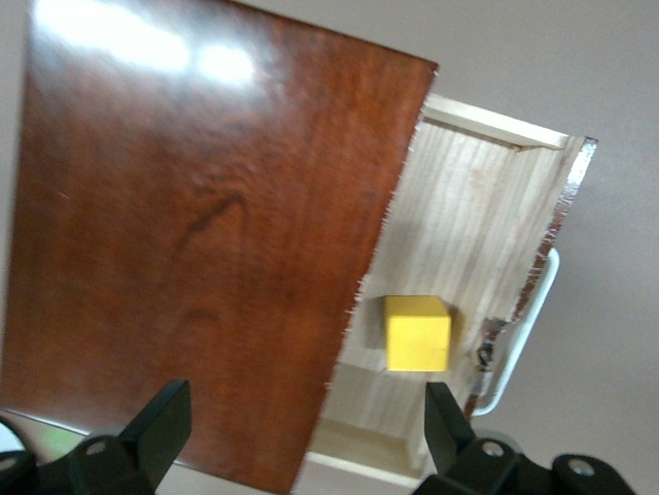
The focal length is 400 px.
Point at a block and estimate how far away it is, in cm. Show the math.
Position in the image: (417, 320)
Endpoints: (417, 296), (417, 370)
Apparent size = 370 − 296 = 74 px
Real size ≈ 6.4 cm
Distance = focal length × real size ÷ apparent size = 400 × 6.4 ÷ 74 = 34.6 cm
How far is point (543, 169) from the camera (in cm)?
29.7
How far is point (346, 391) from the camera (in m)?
0.393
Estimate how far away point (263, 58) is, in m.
0.247
